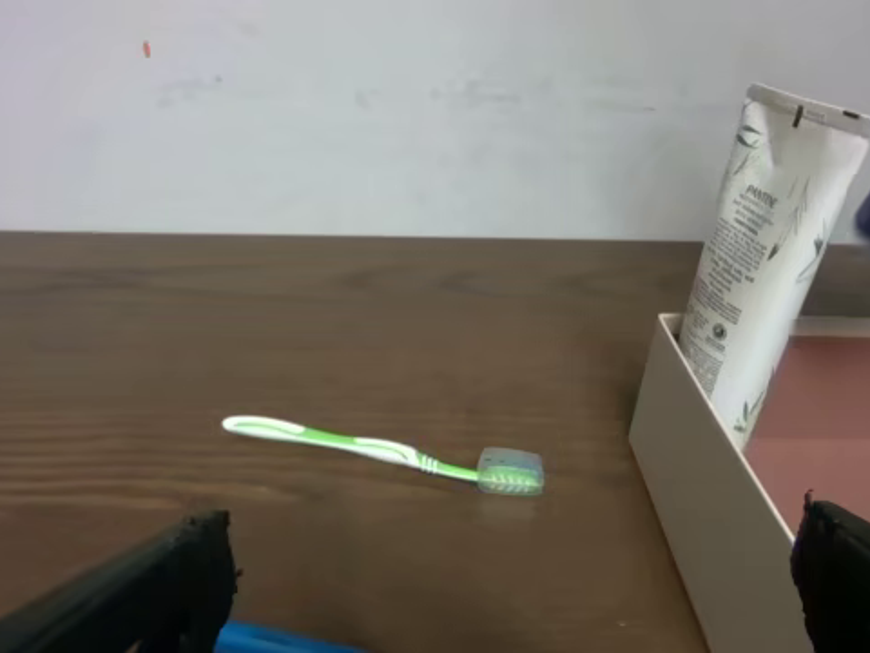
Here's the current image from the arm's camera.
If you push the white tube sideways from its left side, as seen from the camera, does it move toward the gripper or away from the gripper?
Away from the gripper

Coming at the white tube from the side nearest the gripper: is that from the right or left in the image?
Left

